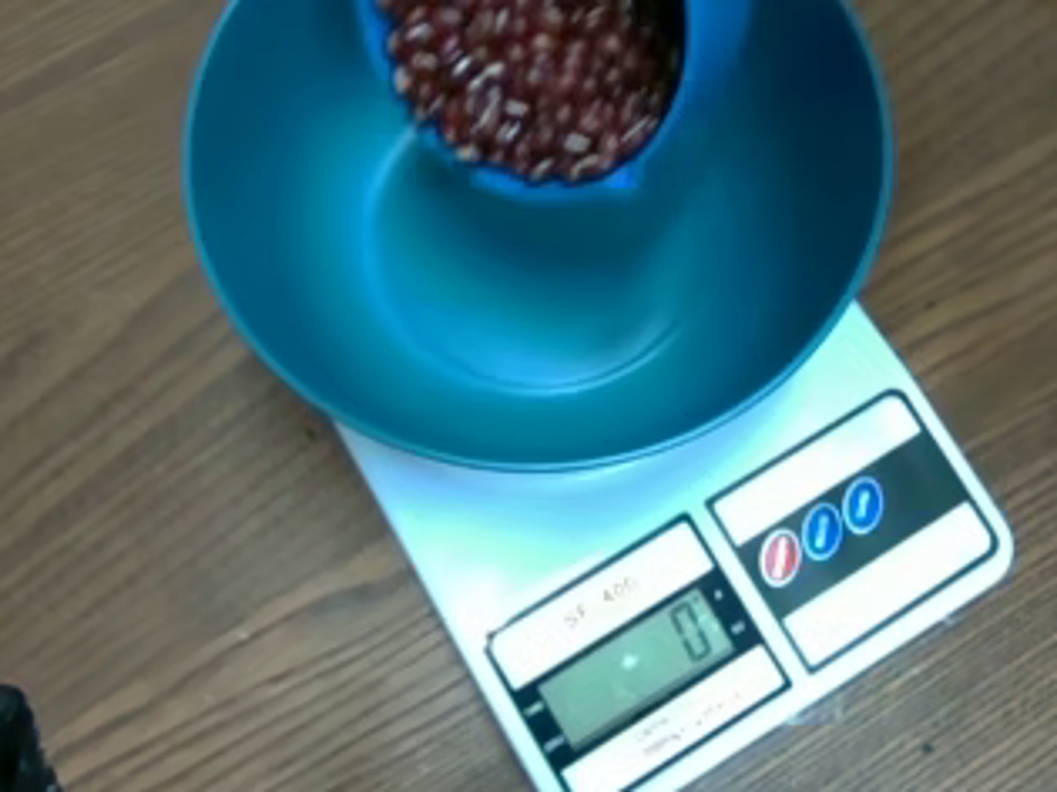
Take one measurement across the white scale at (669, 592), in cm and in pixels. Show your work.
Real span ≈ 15.3 cm
Edge pixels: (457, 645), (915, 383)
Span in pixels = √((915 - 457)² + (645 - 383)²) = 528 px
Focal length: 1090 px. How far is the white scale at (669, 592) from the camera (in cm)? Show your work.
Depth = focal length · real span / span in pixels = 1090 · 15.3 / 528 = 31.6 cm
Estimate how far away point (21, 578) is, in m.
0.327
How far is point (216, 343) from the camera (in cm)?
35.1
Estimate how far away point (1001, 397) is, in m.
0.344
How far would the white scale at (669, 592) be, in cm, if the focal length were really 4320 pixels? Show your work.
Depth = focal length · real span / span in pixels = 4320 · 15.3 / 528 = 125.2 cm
